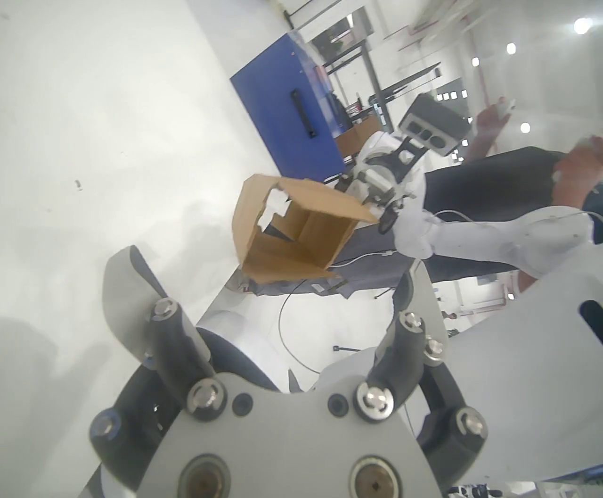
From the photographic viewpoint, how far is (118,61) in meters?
0.31

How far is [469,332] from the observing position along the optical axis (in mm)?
381

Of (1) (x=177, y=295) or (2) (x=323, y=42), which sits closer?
(1) (x=177, y=295)

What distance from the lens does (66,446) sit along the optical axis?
16.1 centimetres

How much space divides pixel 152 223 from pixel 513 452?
54.1cm

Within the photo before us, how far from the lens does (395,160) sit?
32.3 cm

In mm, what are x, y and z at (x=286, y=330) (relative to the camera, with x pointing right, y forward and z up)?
(-49, 1658, -597)

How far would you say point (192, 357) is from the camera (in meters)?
0.07

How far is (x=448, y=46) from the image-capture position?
5.00 metres

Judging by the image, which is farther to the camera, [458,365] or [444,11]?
[444,11]

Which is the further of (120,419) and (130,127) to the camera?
(130,127)

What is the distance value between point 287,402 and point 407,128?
29.0 cm

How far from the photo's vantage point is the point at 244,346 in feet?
2.45

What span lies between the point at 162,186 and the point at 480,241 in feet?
2.09

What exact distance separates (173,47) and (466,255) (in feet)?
2.60

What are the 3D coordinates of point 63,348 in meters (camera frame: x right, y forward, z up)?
(-0.200, 0.182, -0.087)

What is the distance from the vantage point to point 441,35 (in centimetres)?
497.8
